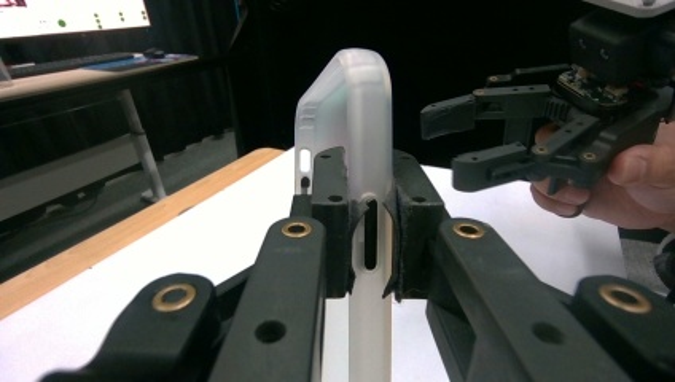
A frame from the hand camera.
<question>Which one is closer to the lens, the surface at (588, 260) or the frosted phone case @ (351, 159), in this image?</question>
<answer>frosted phone case @ (351, 159)</answer>
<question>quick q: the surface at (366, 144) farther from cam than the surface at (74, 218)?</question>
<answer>Nope</answer>
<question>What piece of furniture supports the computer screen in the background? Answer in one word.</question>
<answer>Desk</answer>
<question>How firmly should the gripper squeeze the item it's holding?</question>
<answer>Gently, so it doesn't bend</answer>
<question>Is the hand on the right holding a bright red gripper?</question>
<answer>No, the gripper is black</answer>
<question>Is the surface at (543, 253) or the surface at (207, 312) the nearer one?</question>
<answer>surface at (207, 312)</answer>
